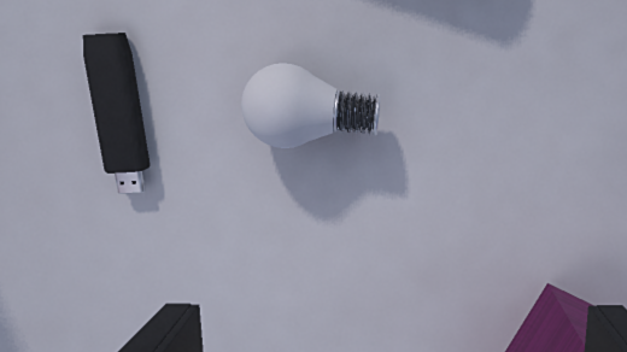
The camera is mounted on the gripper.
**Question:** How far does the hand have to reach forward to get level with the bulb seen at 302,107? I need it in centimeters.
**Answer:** The bulb seen at 302,107: 3.6 cm.

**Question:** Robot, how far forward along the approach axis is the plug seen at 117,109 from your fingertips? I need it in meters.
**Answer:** The plug seen at 117,109: 0.050 m.

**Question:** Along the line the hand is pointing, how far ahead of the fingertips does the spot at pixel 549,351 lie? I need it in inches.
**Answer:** Close to 1.3 in.

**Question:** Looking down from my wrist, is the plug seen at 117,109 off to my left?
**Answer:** Yes.

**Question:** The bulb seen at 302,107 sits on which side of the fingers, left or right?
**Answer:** It's left for the bulb seen at 302,107.

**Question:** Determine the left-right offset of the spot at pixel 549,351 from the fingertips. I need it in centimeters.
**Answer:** 4.4 cm right, roughly.

